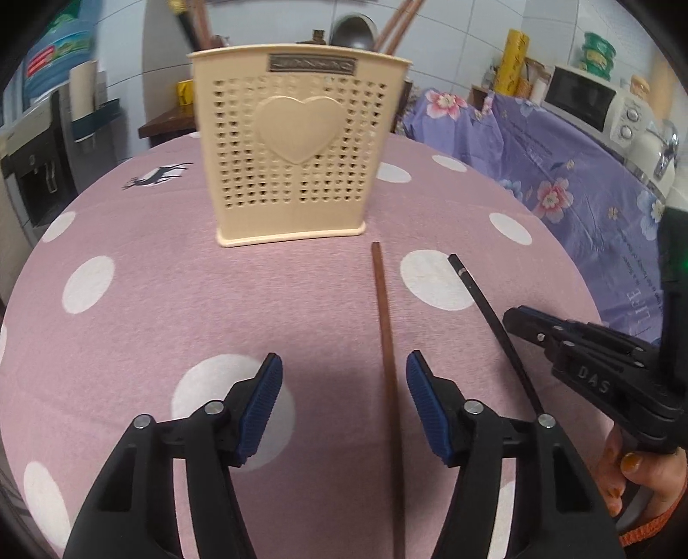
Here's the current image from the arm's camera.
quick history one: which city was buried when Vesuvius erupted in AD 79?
Pompeii was buried by the eruption, along with nearby towns like Herculaneum.
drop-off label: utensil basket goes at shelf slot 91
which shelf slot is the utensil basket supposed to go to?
Shelf slot 91
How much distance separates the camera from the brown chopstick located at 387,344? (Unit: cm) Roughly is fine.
16
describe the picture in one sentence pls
A kitchen scene with black gripper jaws over a pink tablecloth with white dots, two thin sticks lying on it, a cream perforated basket with a heart on it, and a second gripper held by a hand on the right.
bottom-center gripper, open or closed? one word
Open
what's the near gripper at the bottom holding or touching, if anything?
It isn't holding anything; there's just empty space between its fingers.
